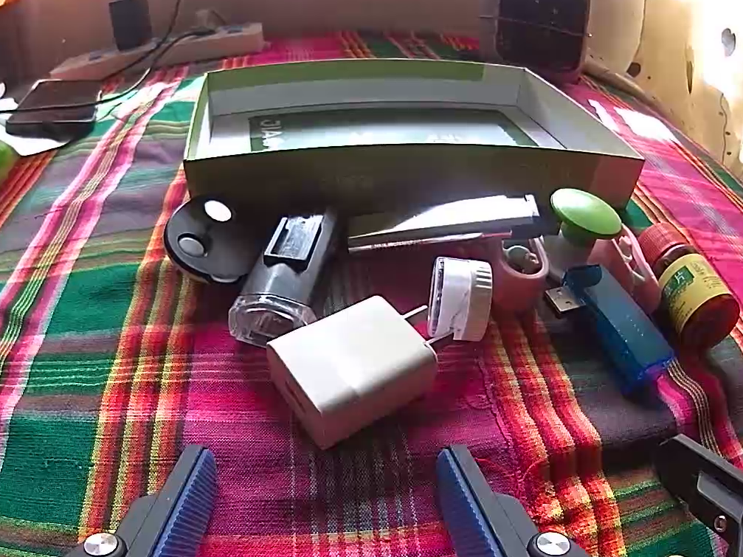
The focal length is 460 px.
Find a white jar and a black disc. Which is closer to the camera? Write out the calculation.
White jar: pixel (462, 299), depth ≈ 13.9 cm
Black disc: pixel (201, 240), depth ≈ 16.6 cm
Compare the depths: 13.9 < 16.6
Answer: white jar
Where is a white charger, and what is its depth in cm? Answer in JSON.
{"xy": [352, 369], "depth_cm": 12.4}
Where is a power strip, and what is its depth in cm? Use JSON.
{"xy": [177, 53], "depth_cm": 41.8}
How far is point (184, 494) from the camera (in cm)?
9.4
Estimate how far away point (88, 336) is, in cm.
16.1
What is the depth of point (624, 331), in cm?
14.1
